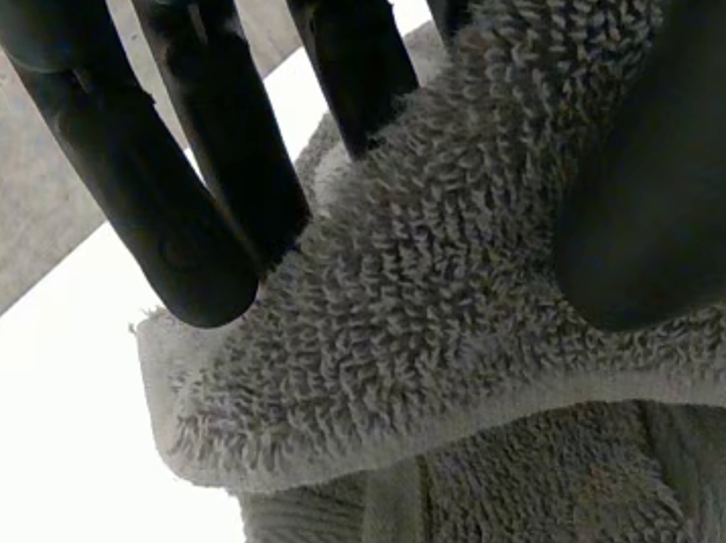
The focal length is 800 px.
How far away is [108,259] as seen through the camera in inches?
22.75

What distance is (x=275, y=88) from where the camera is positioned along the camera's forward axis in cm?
63.7

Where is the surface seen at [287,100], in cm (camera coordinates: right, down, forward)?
(-5.3, -12.3, 59.3)

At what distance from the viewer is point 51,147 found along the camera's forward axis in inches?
24.87

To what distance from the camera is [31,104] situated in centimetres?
62.1

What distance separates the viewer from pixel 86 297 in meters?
0.54

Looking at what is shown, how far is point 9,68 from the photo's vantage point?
0.61 meters

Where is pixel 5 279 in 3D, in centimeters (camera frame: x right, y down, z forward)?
(-27.5, 0.7, 64.0)

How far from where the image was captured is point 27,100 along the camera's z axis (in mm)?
619

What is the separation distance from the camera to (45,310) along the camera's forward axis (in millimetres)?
571

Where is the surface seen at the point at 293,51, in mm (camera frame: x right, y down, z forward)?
(-57, -184, 686)

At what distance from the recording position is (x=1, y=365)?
21.34 inches
